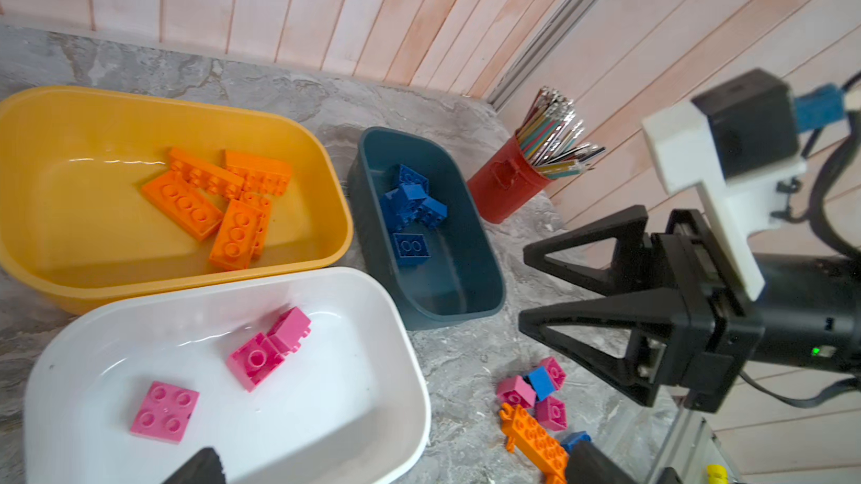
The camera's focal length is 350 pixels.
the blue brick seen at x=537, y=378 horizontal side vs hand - Right
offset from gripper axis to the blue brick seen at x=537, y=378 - 18.5 cm to the right and 23.3 cm down
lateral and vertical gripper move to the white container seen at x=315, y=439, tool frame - 6.4 cm to the left and 17.4 cm down
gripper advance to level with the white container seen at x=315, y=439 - 14.4 cm
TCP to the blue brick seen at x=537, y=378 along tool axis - 26.9 cm
